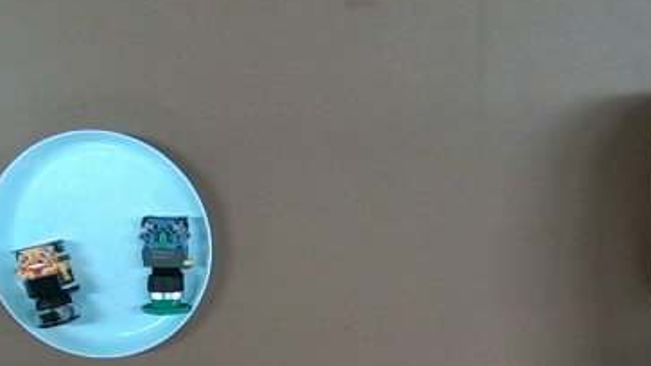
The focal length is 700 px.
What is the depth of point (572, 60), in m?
0.539
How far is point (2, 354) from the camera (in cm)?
59.2
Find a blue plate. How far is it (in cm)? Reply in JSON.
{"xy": [83, 189], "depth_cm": 56.2}
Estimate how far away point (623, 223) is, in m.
0.564
